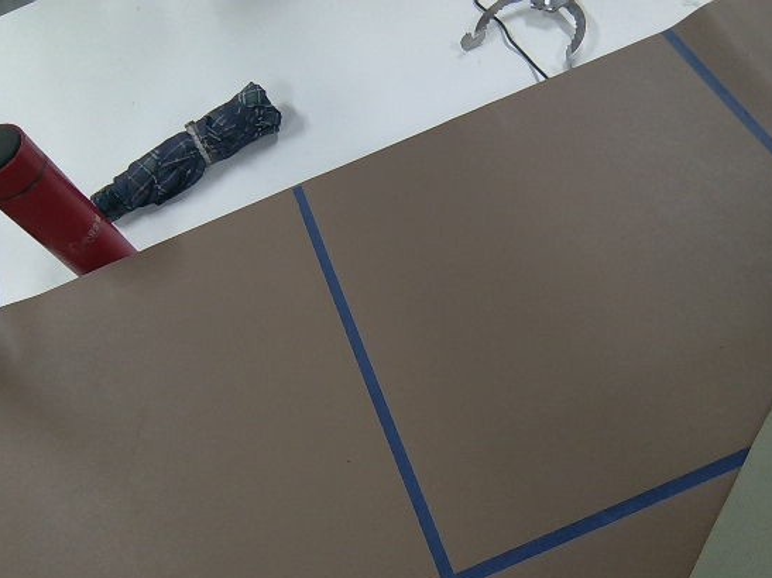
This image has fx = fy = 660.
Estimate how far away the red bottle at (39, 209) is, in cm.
61.0
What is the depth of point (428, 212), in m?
0.608
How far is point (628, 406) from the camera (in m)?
0.498
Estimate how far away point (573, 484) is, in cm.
48.0
